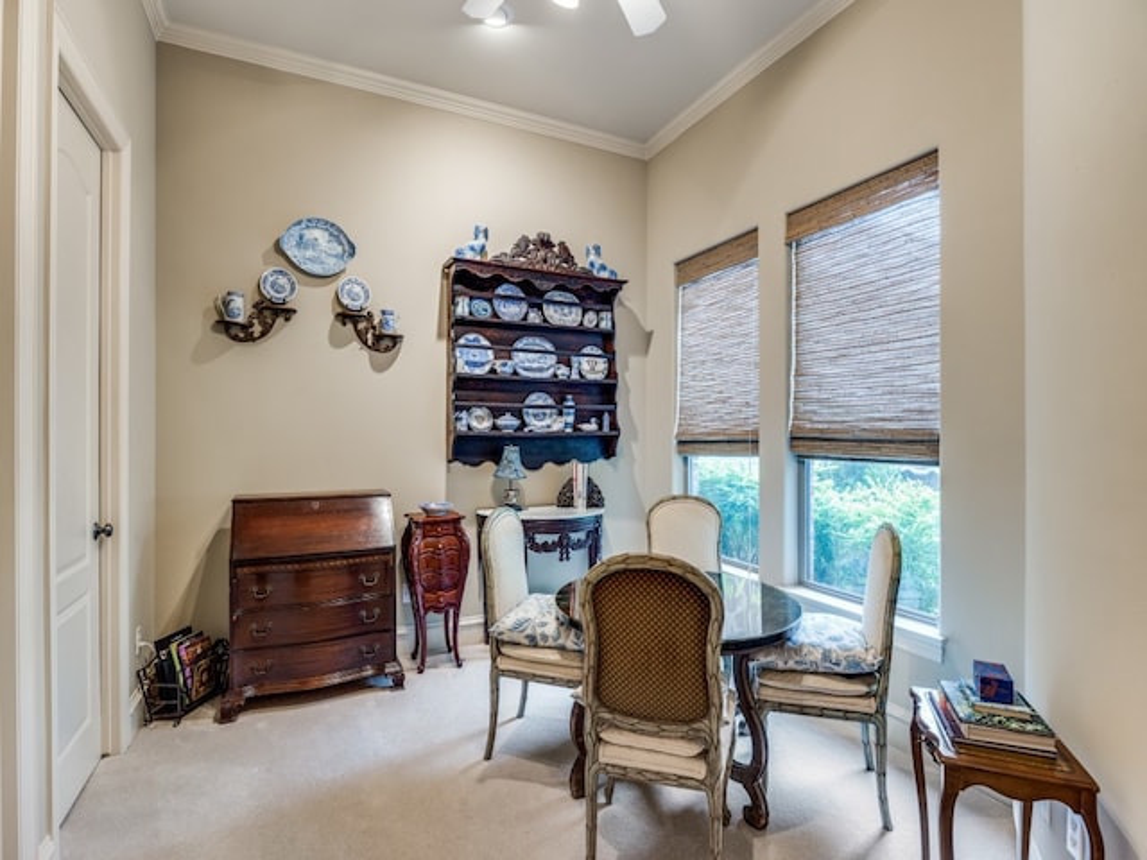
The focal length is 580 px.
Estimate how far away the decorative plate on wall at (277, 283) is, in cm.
330.1
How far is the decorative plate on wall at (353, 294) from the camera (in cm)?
349.0
